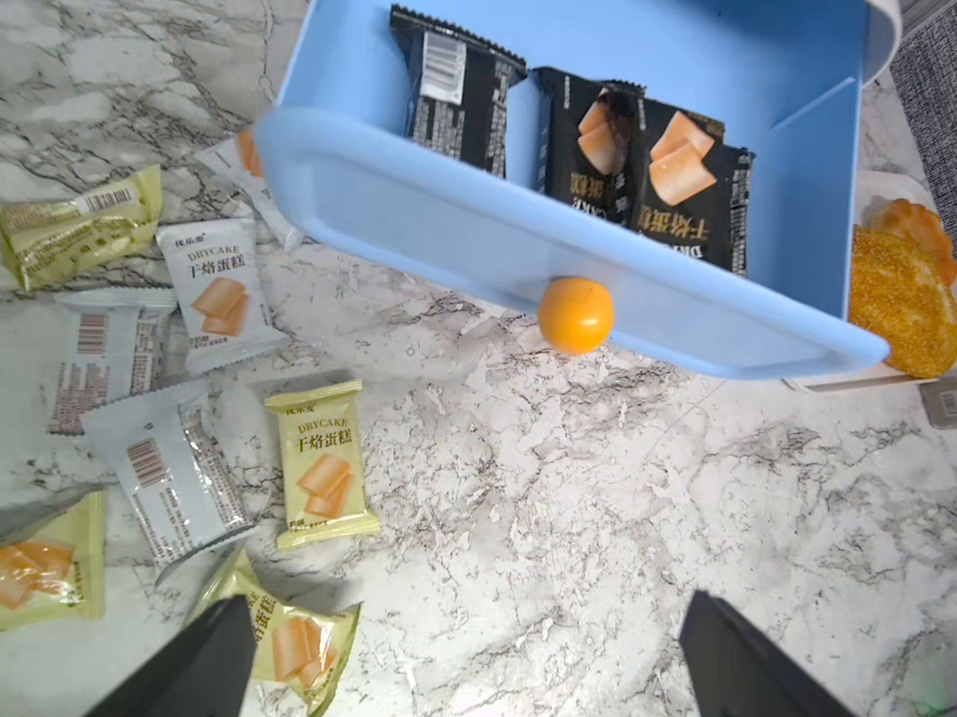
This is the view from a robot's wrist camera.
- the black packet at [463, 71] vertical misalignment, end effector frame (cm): 9.6 up
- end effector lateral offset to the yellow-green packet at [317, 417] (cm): 8.1 left
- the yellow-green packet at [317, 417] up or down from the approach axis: down
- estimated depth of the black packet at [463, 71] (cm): 16.0
